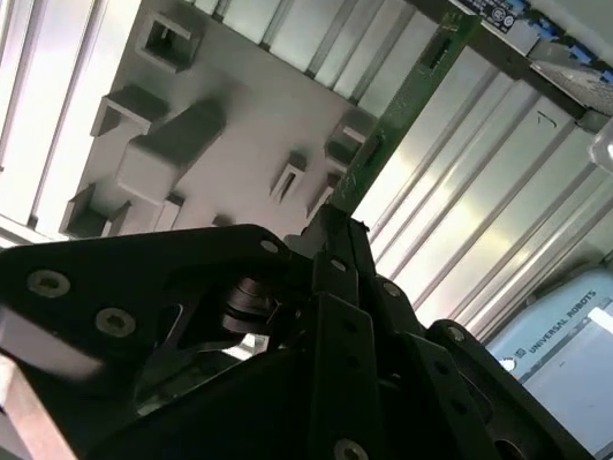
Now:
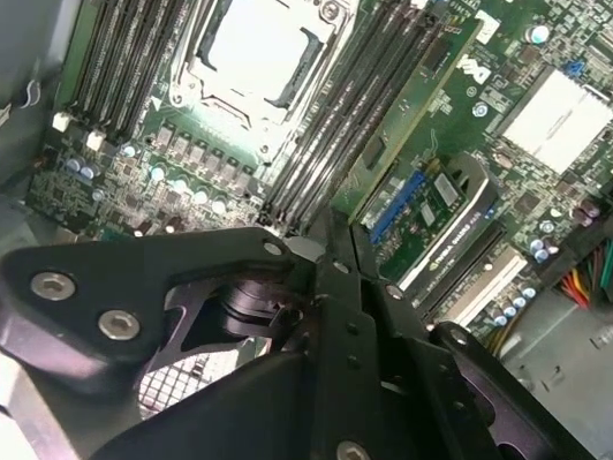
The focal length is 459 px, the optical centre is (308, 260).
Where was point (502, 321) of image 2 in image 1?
out of view
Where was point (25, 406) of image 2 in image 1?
on the gripper
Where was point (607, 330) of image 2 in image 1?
out of view
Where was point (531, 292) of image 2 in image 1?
out of view
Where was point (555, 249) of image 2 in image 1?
out of view
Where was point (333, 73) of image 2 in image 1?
out of view
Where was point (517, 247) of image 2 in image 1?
out of view
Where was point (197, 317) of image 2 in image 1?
on the gripper
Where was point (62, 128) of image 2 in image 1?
out of view
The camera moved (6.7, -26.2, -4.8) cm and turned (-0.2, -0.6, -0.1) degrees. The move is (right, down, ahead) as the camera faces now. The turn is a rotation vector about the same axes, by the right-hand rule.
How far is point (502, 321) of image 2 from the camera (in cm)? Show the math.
In image 1: out of view, so can't triangulate
Depth by eye ≈ 31.3 cm
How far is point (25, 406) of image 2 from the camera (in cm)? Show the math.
In image 1: it moves with the camera, so can't triangulate
Depth by eye ≈ 7.0 cm
